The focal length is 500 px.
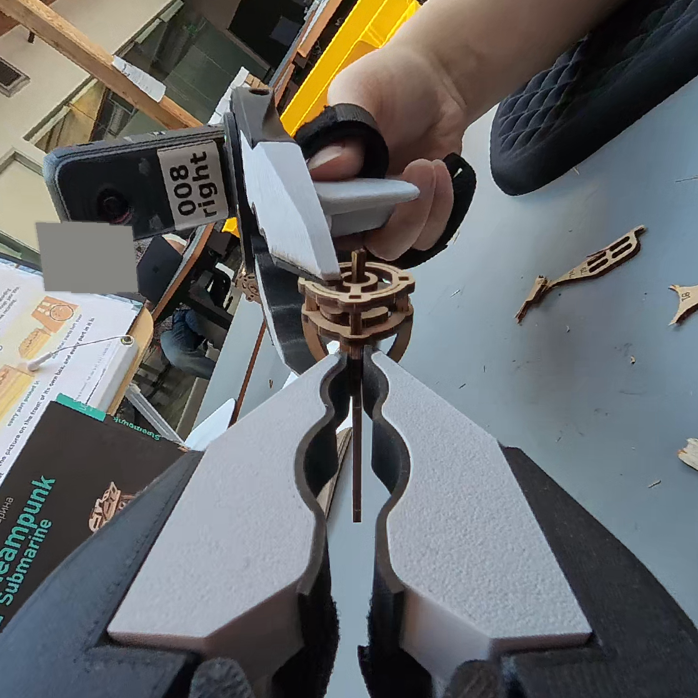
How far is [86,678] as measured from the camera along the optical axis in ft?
0.187

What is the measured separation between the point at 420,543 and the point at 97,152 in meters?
0.233

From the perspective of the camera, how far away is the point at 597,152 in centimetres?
28.4

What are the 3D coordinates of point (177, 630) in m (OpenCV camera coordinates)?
(-0.022, 0.037, 0.062)

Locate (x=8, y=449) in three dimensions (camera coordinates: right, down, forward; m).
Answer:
(-0.305, 0.094, 0.453)

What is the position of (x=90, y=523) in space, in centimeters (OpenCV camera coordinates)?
(-18.9, 13.0, 36.2)

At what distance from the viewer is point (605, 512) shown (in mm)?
169

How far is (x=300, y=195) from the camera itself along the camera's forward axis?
6.12 inches

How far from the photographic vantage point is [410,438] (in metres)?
0.097

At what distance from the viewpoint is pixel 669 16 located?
0.854 ft

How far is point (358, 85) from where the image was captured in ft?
0.802

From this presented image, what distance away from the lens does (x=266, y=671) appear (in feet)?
0.227

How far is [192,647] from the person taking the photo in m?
0.060

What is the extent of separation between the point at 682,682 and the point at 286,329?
15.4cm
